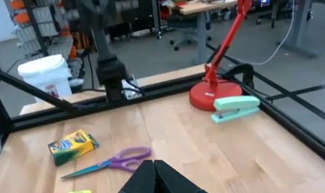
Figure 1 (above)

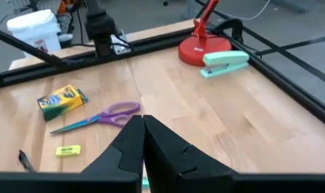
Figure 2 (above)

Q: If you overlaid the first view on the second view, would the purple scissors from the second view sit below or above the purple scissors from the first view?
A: above
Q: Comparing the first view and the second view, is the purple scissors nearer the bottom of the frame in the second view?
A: no
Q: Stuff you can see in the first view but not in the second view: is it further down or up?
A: up
